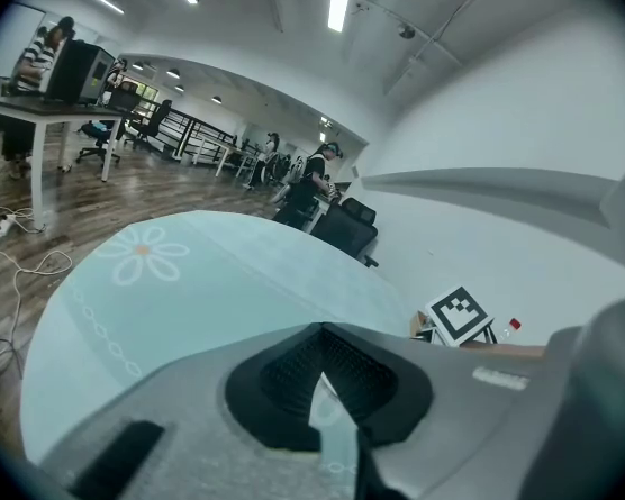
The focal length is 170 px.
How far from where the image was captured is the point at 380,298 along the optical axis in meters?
0.561

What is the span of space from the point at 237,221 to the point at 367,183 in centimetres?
274.2

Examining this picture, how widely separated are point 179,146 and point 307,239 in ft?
12.789

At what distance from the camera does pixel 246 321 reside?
0.225 metres

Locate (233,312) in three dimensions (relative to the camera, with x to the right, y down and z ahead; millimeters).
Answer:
(-114, 91, 225)

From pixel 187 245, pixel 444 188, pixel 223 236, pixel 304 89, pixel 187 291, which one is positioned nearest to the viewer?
pixel 187 291

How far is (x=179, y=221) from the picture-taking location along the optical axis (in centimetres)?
31.3

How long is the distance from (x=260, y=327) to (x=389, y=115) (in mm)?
3647

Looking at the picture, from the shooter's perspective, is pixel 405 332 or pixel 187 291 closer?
pixel 187 291

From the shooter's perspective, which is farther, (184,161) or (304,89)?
(184,161)

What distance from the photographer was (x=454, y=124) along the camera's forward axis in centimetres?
84.9

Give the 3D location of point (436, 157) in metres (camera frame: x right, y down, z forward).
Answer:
(0.878, -0.648, 0.943)

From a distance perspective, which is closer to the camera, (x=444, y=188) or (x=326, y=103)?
(x=444, y=188)

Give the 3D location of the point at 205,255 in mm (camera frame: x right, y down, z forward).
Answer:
(-198, 12, 286)

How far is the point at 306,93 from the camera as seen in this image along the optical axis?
2344mm

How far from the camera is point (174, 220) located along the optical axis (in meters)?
0.308

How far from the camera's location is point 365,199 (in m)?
2.461

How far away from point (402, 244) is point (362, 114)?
8.792 ft

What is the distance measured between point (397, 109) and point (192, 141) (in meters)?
4.479

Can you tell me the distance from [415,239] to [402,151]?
1.161 m

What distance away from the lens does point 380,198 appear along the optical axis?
6.516ft

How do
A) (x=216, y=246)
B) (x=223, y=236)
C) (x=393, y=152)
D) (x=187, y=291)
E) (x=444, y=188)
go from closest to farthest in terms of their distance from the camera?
1. (x=187, y=291)
2. (x=216, y=246)
3. (x=223, y=236)
4. (x=444, y=188)
5. (x=393, y=152)

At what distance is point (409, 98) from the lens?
1.951 m
